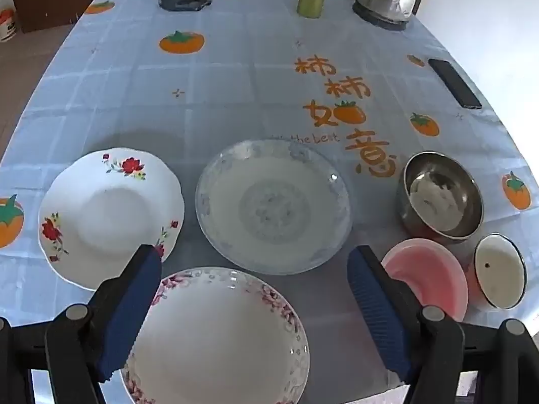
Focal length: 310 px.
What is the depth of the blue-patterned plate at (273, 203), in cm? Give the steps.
Physical span ≈ 17.6 cm
Edges: (196, 211), (349, 202)
Span in the image = √((349 − 196)² + (211 − 202)²) = 153 px
Depth = focal length × physical span ÷ span in the image = 310 × 17.6 ÷ 153 = 35.7 cm
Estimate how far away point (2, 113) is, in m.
1.53
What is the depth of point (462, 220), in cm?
33.1
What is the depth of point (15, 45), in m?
2.03
